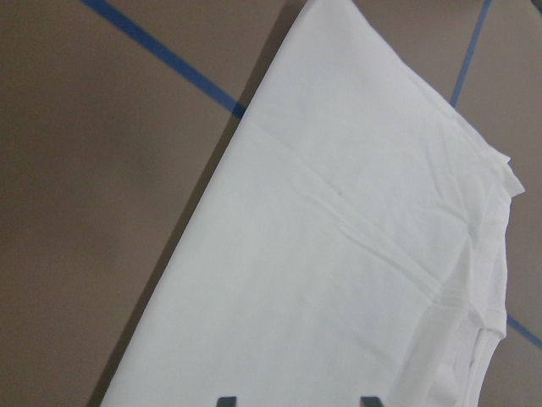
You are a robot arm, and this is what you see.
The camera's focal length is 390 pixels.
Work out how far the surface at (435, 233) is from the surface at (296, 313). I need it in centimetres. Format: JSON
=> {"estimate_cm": 17.1}
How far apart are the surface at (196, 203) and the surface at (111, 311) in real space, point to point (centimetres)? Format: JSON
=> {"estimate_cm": 8.0}
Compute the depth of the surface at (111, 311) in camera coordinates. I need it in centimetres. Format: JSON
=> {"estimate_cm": 22.0}
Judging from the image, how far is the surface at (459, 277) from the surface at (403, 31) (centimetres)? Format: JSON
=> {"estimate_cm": 24.2}
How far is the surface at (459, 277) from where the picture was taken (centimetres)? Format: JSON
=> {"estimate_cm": 38.4}
